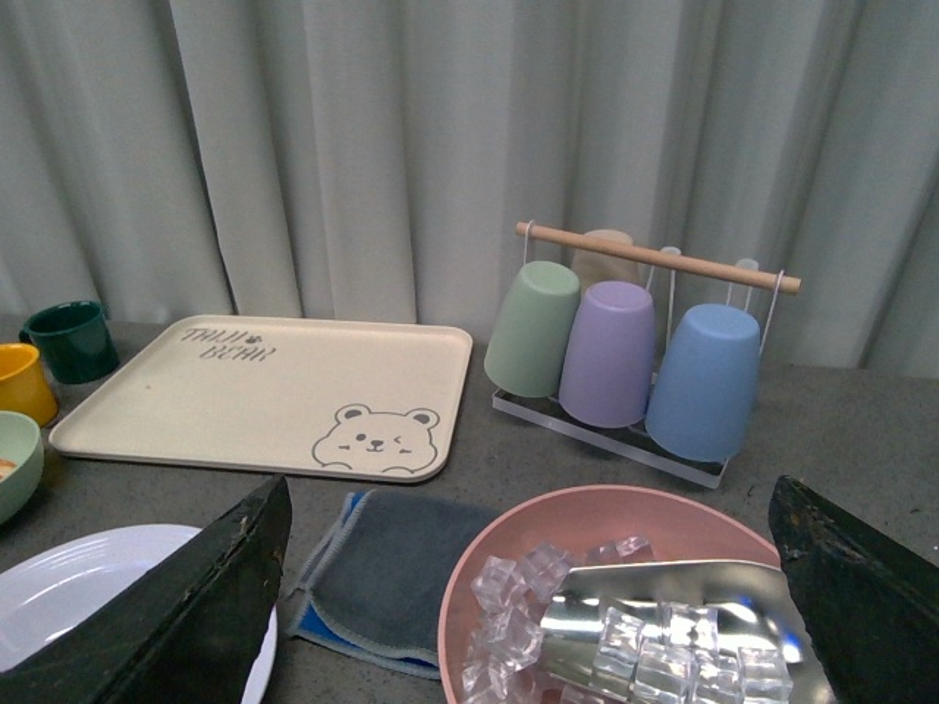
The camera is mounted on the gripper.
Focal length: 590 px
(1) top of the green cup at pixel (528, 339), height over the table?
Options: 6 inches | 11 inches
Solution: 6 inches
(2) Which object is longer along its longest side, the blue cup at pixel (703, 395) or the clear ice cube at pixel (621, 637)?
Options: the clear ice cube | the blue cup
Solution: the blue cup
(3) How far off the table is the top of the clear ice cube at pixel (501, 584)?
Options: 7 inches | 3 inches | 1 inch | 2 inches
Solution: 3 inches
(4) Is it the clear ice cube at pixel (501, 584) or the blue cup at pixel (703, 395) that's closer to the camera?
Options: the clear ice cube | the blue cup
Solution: the clear ice cube
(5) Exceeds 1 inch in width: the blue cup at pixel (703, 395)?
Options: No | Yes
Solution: Yes
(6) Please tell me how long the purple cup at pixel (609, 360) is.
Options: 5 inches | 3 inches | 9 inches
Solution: 5 inches
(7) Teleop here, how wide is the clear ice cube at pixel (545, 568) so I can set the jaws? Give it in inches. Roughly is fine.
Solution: 1 inch
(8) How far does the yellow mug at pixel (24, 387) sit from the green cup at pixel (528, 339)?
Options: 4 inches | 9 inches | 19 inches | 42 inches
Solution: 19 inches
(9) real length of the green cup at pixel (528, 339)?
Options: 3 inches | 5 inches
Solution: 5 inches
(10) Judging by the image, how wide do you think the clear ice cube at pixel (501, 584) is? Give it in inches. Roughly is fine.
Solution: 1 inch
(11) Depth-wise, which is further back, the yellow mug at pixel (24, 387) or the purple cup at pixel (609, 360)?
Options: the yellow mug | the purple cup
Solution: the yellow mug
